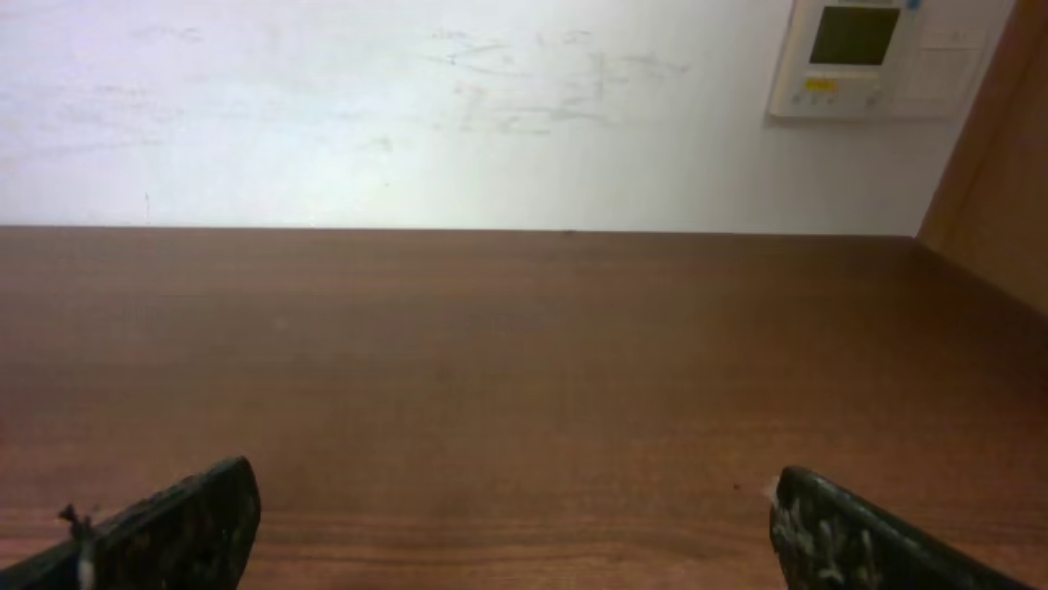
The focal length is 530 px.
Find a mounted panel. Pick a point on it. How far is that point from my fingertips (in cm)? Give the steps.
Where the fingertips would meet: pixel (518, 489), depth ≈ 9.5 cm
Mounted panel: pixel (860, 59), depth ≈ 54.5 cm
Forward = object depth - fingertip depth = 54.5 - 9.5 = 45.0 cm
Right of the fingertips ≈ 35.4 cm
Down from the fingertips ≈ -27.7 cm
Distance = sqrt(forward^2 + right^2 + down^2) = sqrt(45.0^2 + 35.4^2 + (-27.7)^2) = 63.6 cm
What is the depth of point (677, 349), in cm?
43.3
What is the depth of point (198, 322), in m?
0.437
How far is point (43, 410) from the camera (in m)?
0.343
